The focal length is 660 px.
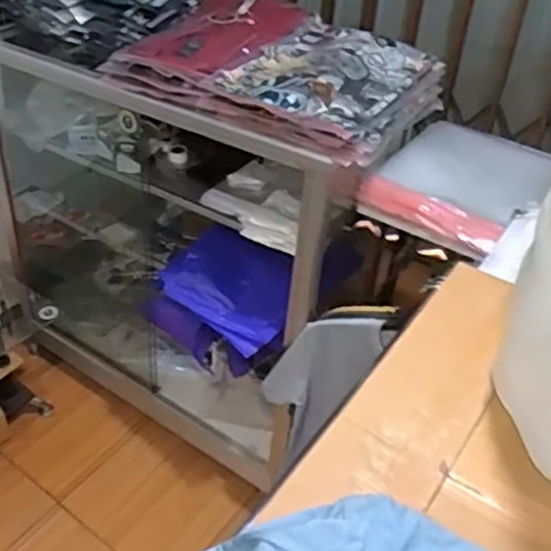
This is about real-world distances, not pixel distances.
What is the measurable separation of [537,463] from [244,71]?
802 millimetres

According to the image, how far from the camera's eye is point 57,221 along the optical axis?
6.322 feet

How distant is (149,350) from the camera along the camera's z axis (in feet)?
6.181

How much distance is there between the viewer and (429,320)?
898 millimetres

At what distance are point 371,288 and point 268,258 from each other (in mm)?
359

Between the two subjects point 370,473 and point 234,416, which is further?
point 234,416

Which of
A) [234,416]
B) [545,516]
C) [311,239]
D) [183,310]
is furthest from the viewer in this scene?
[234,416]

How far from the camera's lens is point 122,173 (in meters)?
1.500

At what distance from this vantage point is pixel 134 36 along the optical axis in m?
1.382

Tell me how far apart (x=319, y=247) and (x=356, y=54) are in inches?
14.64

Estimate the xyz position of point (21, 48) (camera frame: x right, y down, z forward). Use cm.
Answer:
(-63.0, -56.5, 155.7)

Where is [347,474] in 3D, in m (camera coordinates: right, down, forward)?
(0.073, 0.208, 0.716)

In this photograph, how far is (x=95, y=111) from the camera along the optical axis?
152.4cm

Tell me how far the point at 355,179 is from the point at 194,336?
0.577 meters

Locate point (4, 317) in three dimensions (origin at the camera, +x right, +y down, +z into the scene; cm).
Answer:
(-86.9, 13.5, 202.8)

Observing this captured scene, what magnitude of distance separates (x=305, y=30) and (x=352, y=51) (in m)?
0.142

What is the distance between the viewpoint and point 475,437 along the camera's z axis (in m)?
0.760

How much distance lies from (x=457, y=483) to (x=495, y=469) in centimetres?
4.7

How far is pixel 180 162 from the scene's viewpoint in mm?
1560

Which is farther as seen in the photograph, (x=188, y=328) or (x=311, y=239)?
(x=188, y=328)

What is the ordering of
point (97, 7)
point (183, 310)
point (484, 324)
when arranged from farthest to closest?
1. point (183, 310)
2. point (97, 7)
3. point (484, 324)

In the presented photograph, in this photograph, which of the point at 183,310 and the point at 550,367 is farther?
the point at 183,310

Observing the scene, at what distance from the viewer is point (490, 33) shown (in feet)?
7.161
